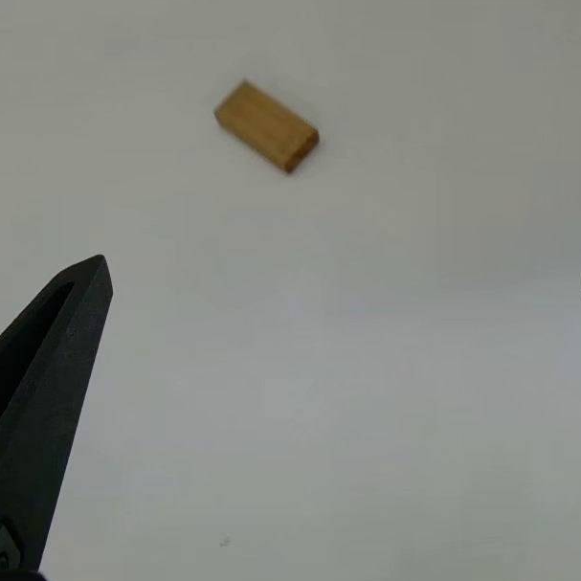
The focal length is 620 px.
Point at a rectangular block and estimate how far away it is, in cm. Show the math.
Position in the image: (256, 119)
Endpoints: (227, 97), (306, 154)
Size in the image = sqrt((306 - 227)^2 + (154 - 97)^2) = 97 px
Actual size ≈ 6.0 cm
Depth = focal length * actual size / size in the image = 620 * 6.0 / 97 = 38.4 cm
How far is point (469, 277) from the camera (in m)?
0.336
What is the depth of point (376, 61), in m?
0.381
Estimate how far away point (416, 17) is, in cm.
38.7
